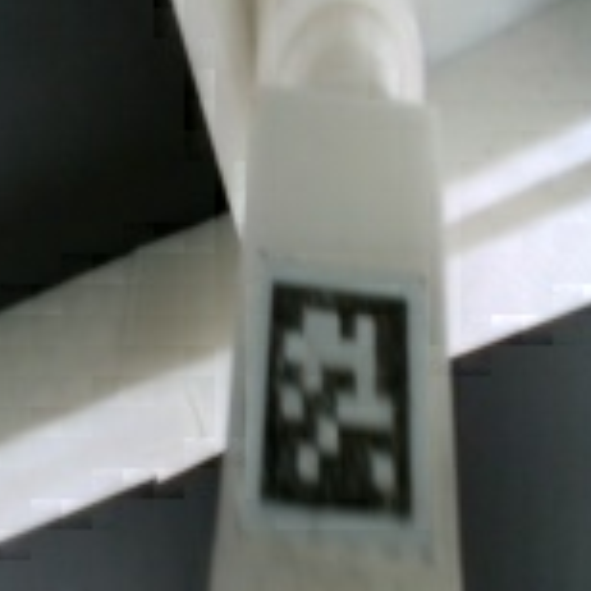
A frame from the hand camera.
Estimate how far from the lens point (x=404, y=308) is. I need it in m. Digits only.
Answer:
0.087
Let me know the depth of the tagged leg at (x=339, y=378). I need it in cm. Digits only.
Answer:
8.4
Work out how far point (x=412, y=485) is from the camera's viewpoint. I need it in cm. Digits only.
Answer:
7.9
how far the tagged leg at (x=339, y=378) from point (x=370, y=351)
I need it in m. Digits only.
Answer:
0.005
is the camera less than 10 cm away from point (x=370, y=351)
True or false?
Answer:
True
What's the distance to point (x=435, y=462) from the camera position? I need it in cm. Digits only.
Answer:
8.0
